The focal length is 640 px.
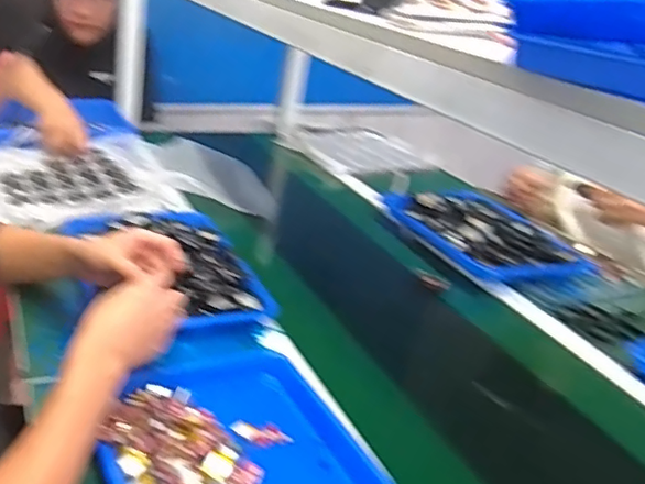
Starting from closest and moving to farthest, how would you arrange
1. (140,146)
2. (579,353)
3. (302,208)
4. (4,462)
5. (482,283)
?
1. (4,462)
2. (579,353)
3. (482,283)
4. (140,146)
5. (302,208)

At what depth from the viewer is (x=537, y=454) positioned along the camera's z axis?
3.612 ft

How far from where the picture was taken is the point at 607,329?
39.78 inches

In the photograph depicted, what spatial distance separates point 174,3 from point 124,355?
1420mm

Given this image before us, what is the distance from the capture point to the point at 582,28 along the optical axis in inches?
17.75

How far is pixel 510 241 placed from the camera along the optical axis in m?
1.149

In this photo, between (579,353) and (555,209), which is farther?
(555,209)

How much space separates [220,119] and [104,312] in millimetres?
1399

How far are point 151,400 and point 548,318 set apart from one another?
644 mm

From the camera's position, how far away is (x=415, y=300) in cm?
128.0

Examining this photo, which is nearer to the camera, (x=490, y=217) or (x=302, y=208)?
(x=490, y=217)

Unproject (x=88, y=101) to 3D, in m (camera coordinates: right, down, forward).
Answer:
(-0.546, -0.329, 1.407)

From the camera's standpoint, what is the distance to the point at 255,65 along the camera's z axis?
1.911 m

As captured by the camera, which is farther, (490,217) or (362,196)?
(362,196)

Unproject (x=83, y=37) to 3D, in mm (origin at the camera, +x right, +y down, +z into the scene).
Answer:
(-549, -471, 1375)

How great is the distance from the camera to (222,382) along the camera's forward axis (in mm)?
717

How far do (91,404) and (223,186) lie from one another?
0.733 metres

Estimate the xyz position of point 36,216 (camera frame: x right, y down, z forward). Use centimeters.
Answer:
(-45.2, -4.0, 94.3)

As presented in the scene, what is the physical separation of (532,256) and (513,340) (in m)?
0.145

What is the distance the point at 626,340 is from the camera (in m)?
0.989

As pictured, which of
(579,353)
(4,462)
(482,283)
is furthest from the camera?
(482,283)

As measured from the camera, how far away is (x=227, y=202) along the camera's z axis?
1243mm

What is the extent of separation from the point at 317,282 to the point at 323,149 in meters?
0.334
